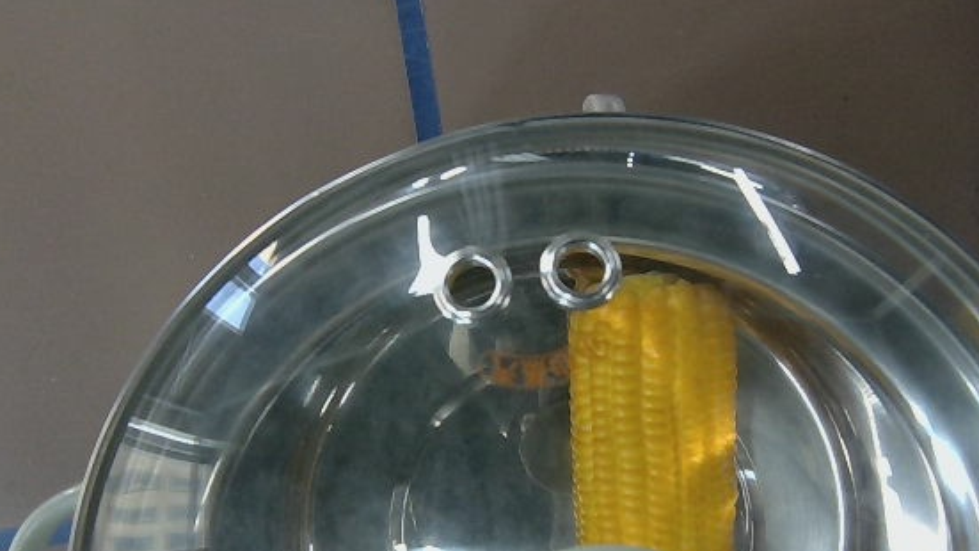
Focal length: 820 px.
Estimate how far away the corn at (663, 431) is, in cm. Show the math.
Actual span ≈ 4.8 cm
Edge pixels: (571, 431), (736, 431)
Span in pixels = 736 - 571 = 165 px
Distance = focal length · actual span / span in pixels = 820 · 4.8 / 165 = 23.9 cm
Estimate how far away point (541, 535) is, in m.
0.28
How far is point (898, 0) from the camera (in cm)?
30.6
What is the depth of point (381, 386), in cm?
24.1
